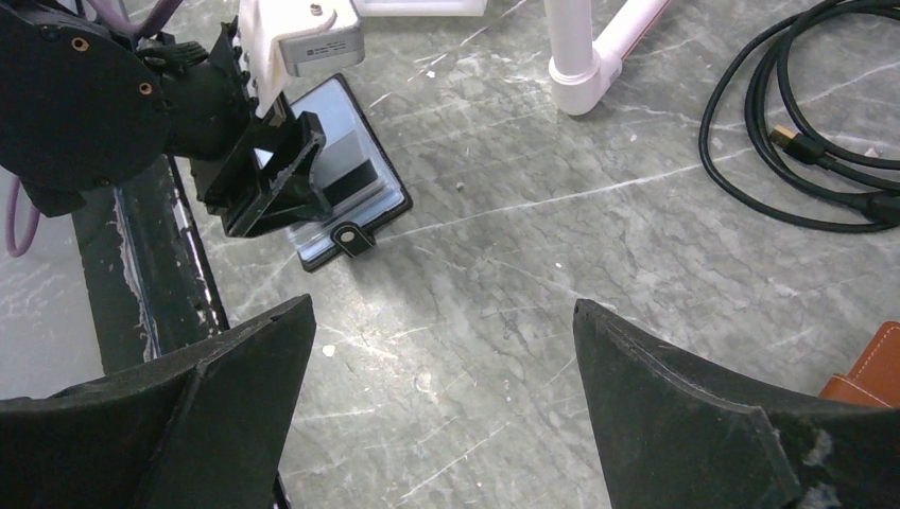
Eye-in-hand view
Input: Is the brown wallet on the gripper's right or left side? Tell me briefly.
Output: It's right for the brown wallet.
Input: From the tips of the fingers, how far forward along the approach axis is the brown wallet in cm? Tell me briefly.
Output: Around 1.8 centimeters to go.
